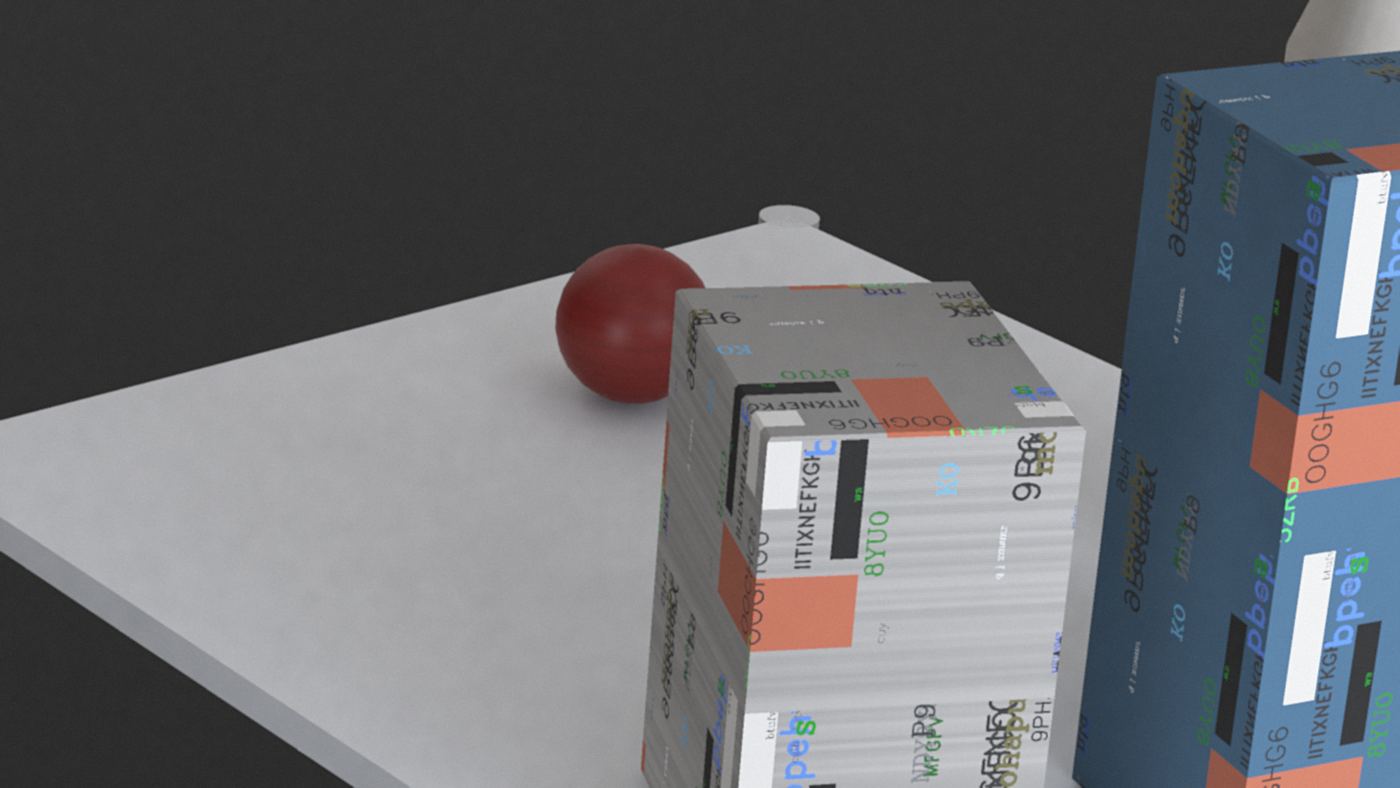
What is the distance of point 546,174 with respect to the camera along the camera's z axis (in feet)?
9.652

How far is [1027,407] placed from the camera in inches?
32.42

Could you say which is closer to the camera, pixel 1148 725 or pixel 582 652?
pixel 1148 725

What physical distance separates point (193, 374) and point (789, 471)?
334 mm

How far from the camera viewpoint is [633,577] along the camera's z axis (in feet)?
3.300

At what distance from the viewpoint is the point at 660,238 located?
284.2cm

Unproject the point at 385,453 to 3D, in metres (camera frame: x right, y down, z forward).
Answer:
(-0.082, 0.015, 1.062)

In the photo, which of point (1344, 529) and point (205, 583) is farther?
point (205, 583)

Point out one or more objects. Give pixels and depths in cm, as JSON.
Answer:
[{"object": "box", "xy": [857, 543], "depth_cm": 81.5}]

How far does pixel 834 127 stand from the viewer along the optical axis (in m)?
3.077

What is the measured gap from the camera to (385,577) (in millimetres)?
996

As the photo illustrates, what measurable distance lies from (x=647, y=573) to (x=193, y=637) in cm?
11.7

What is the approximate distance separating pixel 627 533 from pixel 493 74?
83.76 inches

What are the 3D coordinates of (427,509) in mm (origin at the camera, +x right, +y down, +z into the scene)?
(-69, 29, 1033)

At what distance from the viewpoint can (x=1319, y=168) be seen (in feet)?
2.661

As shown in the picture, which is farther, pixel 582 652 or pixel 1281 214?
pixel 582 652

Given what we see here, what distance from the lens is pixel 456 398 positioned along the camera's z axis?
109.8 cm

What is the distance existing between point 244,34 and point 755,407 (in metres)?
2.408
